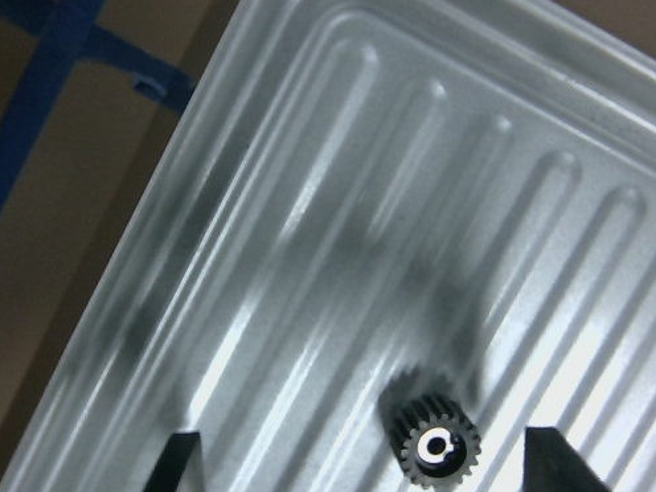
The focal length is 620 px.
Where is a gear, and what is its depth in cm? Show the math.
Location: (434, 435)
Opposite edges: (399, 457), (473, 425)
Span in the image = sqrt((473 - 399)^2 + (457 - 425)^2) = 81 px
Actual span ≈ 2.1 cm
Distance from the camera = focal length * actual span / span in the image = 620 * 2.1 / 81 = 16.1 cm
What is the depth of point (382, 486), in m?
0.164
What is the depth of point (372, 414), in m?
0.162
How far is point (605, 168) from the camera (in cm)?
15.9
